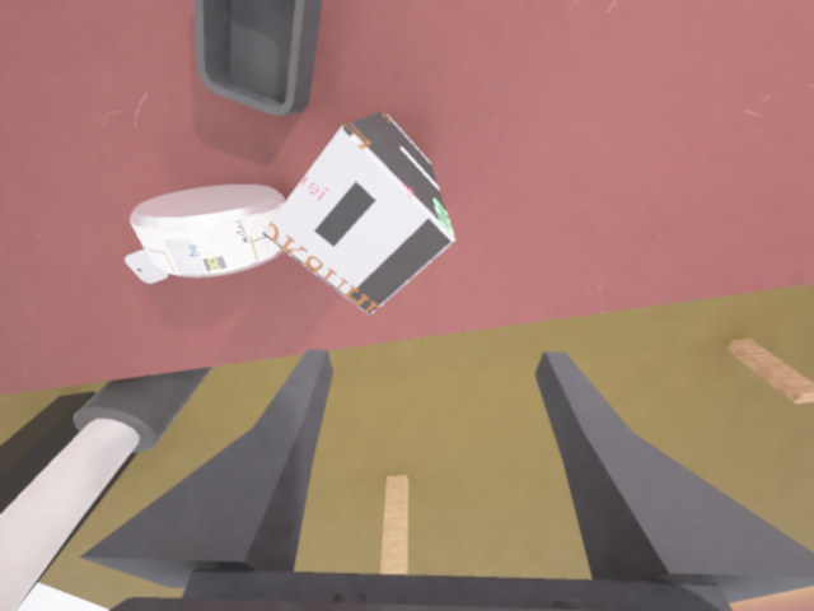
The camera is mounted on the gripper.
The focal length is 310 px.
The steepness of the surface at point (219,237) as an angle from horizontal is 29°.
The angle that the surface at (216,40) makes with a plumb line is 0°.
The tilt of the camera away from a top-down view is 34°.
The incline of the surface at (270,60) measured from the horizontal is 0°.
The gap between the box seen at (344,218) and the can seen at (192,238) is 4.0 cm.
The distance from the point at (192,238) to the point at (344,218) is 11.8 cm.
